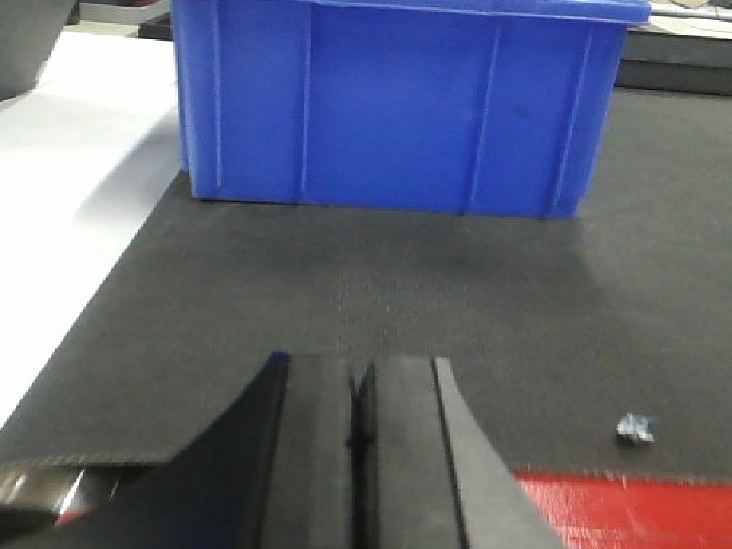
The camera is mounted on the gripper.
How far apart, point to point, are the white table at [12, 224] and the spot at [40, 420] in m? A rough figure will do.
about 0.28m
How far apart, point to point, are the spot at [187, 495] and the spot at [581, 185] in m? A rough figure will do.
about 0.55m
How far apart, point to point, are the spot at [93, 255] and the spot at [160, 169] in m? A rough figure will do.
about 0.20m
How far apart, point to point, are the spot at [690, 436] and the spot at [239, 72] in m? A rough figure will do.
about 0.38m
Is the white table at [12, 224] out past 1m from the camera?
no
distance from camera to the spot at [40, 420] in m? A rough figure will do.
about 0.33m
